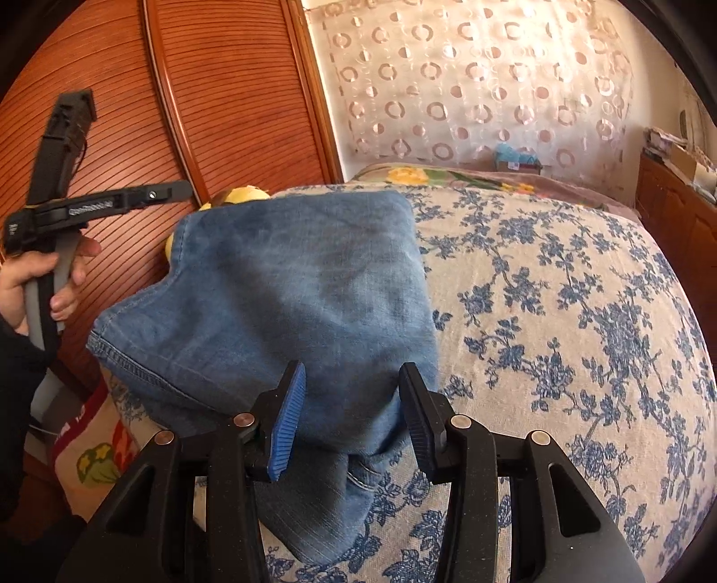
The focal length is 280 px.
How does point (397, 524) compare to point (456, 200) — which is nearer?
point (397, 524)

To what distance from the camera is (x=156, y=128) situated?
58.1 cm

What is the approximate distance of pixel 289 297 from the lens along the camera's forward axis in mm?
182

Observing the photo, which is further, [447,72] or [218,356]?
[447,72]

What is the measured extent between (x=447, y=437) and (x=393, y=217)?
0.623ft

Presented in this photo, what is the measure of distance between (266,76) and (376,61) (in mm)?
1183

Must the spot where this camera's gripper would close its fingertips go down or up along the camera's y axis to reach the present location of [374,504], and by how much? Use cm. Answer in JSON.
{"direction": "down", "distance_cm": 6.9}

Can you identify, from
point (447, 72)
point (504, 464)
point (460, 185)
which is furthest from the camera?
point (447, 72)

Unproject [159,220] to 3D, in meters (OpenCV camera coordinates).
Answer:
(-0.607, -0.245, 0.699)

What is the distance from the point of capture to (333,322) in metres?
0.159

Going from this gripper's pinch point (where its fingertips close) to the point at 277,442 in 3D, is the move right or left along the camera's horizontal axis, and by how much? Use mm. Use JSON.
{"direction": "left", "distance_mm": 23}

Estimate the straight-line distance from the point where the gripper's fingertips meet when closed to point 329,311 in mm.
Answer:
49

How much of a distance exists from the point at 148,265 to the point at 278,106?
2.693 ft

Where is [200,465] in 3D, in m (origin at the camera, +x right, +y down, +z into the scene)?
(-0.044, 0.049, 0.061)

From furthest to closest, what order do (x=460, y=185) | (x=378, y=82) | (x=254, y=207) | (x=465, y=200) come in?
(x=378, y=82), (x=460, y=185), (x=465, y=200), (x=254, y=207)

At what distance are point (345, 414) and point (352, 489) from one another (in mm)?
39

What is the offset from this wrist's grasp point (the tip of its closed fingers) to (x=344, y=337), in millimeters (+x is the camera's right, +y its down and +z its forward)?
(-4, -15, 20)

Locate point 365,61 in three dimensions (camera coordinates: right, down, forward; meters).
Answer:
(0.109, -1.769, 1.506)

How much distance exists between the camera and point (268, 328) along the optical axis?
17.0 centimetres

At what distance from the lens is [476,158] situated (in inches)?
65.93

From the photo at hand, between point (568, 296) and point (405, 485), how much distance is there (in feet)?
0.645

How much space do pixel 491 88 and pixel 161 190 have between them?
203.4cm

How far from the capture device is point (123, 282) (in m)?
0.628

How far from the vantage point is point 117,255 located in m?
0.595

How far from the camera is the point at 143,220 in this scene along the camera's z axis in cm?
64.9

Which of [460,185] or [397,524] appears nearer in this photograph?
[397,524]

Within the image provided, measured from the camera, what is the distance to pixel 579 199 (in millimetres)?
851
